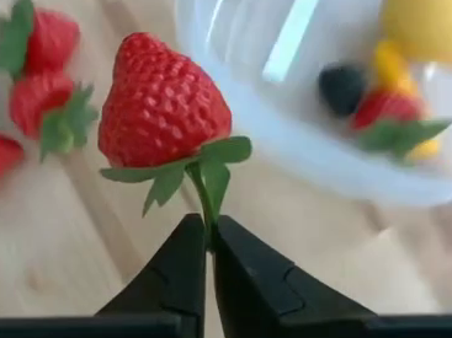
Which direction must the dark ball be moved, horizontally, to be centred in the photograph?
left
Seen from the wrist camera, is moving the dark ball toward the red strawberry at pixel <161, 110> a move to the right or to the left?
left
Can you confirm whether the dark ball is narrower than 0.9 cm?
nope
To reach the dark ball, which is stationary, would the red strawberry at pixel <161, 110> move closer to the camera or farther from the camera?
farther
